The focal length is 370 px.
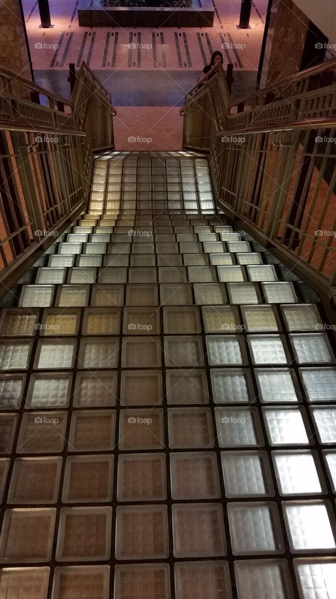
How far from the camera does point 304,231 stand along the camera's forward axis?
8.08ft

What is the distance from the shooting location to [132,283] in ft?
7.76

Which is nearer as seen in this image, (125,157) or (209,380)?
(209,380)

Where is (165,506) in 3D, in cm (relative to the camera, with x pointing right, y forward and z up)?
(-1, 150, -84)

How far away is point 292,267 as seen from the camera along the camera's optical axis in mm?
2492

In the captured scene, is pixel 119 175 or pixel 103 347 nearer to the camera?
pixel 103 347

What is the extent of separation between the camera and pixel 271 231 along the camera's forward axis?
2.84 meters

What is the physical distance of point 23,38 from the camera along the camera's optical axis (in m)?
7.21

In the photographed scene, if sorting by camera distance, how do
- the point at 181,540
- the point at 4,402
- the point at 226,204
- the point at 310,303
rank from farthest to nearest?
the point at 226,204
the point at 310,303
the point at 4,402
the point at 181,540

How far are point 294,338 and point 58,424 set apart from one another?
1288 millimetres

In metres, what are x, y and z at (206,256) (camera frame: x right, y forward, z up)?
(0.30, 2.86, 0.33)

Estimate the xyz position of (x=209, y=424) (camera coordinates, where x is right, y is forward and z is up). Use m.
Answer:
(0.19, 1.71, -0.58)

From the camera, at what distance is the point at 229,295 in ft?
7.69

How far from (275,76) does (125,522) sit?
8632 millimetres

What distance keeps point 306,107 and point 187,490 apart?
2412 millimetres

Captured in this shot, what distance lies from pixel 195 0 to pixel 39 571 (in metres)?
15.0

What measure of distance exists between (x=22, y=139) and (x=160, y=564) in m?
2.52

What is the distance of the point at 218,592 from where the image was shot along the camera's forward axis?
1.33 m

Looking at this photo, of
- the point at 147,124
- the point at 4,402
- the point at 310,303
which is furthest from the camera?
the point at 147,124

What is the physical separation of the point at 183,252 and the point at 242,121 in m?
2.09

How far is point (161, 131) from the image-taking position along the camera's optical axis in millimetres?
7930

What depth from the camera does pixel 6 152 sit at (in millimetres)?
2350

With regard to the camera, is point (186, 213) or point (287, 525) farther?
point (186, 213)
